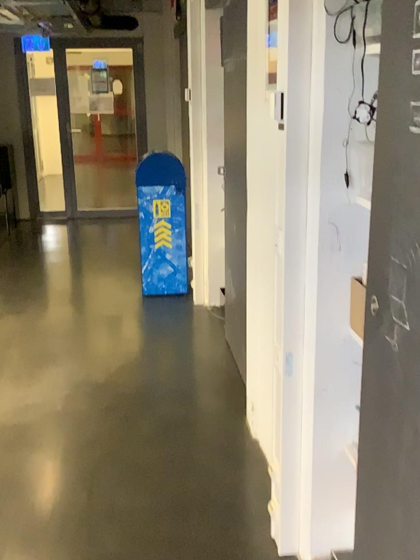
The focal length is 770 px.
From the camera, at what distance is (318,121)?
223cm

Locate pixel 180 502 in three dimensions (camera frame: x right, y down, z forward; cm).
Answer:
(-12, 87, 296)

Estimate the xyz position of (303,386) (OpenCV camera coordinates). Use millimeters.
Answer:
(295, 335, 2416)

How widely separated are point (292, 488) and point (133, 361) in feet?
6.76

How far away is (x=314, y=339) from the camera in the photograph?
2378mm

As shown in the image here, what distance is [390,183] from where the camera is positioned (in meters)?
1.64

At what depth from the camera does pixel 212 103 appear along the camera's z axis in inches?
178

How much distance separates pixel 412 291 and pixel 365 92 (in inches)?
30.9

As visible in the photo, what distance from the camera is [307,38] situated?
219 cm

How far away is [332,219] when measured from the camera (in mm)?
2272

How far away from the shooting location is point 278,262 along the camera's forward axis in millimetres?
2427

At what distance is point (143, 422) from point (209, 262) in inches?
61.9

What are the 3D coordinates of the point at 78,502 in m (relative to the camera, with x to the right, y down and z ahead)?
(-0.51, 0.86, 2.95)

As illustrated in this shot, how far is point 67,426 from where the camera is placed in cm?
363

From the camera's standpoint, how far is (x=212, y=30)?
4461 mm
